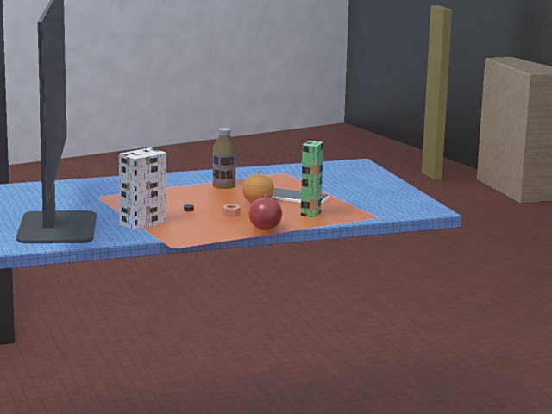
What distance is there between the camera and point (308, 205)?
3.178 metres

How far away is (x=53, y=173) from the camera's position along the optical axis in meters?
2.901

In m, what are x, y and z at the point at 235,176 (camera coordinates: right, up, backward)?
(-0.106, 0.081, -3.521)

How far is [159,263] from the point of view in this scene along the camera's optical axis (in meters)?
5.168

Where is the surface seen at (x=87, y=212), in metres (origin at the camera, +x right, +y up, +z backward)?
(-0.443, -0.013, -3.147)

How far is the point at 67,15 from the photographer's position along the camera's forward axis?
254.98 inches

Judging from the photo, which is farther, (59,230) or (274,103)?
(274,103)

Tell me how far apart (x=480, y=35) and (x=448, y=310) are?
212.4 cm

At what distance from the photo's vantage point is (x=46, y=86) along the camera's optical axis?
2709 millimetres

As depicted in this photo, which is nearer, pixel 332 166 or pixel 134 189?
pixel 134 189

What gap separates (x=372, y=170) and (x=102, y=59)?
3286 millimetres

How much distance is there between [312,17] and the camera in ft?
23.789

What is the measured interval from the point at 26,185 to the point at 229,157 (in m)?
0.522

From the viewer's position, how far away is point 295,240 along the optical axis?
3.093 m

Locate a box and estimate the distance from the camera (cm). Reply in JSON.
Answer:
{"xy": [311, 178], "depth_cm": 315.7}

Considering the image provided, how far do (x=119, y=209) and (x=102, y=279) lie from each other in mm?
1933

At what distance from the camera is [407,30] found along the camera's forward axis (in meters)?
6.950

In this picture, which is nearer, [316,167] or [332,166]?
[316,167]
